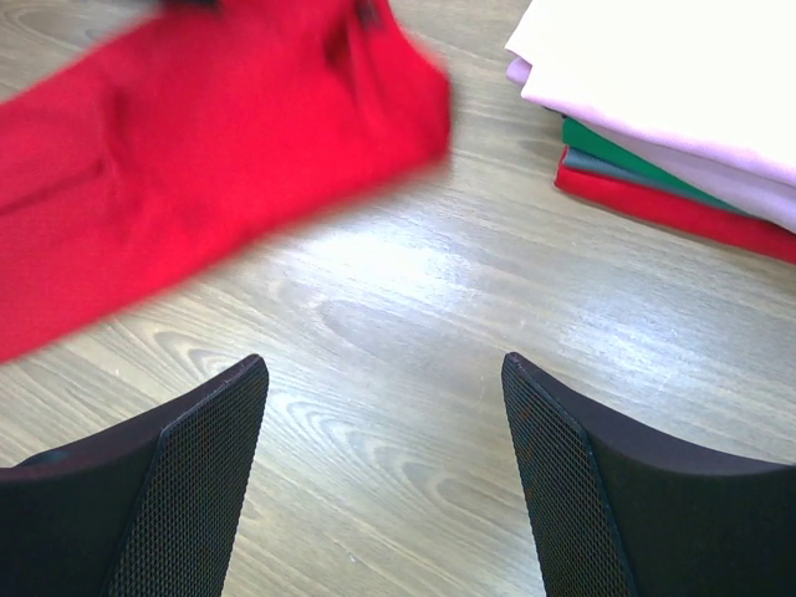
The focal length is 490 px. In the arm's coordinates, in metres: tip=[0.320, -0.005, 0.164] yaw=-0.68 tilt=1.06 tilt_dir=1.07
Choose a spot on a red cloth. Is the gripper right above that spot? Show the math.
Red cloth: at (212, 127)
Going straight down, the gripper lands at: (469, 372)
Gap right in the picture ≈ -0.189 m
Gap up in the picture ≈ 0.188 m
Picture right, in the arm's axes = (cos(yaw), sin(yaw)) = (cos(-0.68), sin(-0.68)) = (0.778, -0.629)
Picture up, in the arm's axes = (-sin(yaw), cos(yaw)) = (0.629, 0.778)
Move = gap right * picture right + gap up * picture up = -0.189 * (0.778, -0.629) + 0.188 * (0.629, 0.778) = (-0.029, 0.265) m
Target = tip + move = (0.320, -0.005) + (-0.029, 0.265) = (0.291, 0.260) m
Distance to move = sqrt((-0.029)^2 + 0.265^2) = 0.267 m
Lined up (within 0.02 m)? 0.267 >= 0.02, so no
